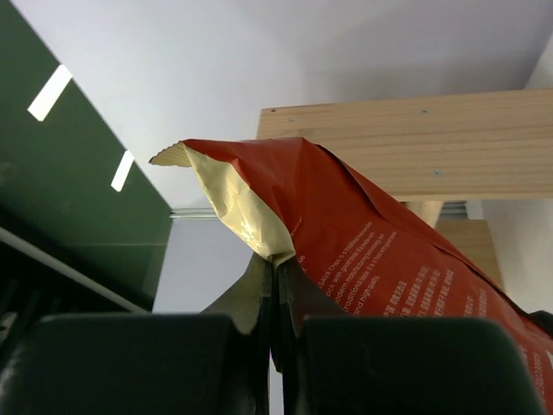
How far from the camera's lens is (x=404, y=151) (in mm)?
500

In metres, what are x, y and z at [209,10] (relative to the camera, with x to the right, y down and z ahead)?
(-0.115, -0.338, 0.586)

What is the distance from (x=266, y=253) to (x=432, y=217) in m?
0.431

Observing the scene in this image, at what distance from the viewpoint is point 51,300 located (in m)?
2.009

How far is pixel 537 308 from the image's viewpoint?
1.954 ft

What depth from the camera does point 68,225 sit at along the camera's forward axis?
1.760 metres

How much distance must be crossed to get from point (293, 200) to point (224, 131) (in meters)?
0.713

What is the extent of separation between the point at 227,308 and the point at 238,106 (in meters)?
0.723

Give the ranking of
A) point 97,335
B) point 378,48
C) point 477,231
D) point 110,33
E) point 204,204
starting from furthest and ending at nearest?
point 204,204, point 477,231, point 110,33, point 378,48, point 97,335

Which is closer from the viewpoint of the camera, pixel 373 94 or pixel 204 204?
pixel 373 94

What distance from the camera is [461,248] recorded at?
2.614 feet

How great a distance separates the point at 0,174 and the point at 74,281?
2.778 feet

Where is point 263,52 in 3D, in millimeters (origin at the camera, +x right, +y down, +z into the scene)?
(-24, -289, 641)

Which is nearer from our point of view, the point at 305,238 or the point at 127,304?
the point at 305,238

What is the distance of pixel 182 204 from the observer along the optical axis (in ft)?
3.754

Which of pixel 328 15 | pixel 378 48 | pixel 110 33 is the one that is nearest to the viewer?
pixel 328 15

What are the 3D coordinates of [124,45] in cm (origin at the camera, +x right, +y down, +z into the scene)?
(-29.5, -31.4, 66.4)

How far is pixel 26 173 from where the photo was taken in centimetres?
141.8

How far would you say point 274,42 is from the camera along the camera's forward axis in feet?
2.037

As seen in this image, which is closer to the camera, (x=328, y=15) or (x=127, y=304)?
(x=328, y=15)

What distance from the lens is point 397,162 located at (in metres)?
0.491

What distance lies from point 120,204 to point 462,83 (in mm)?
1370

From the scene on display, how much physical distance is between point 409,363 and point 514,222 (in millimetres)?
802
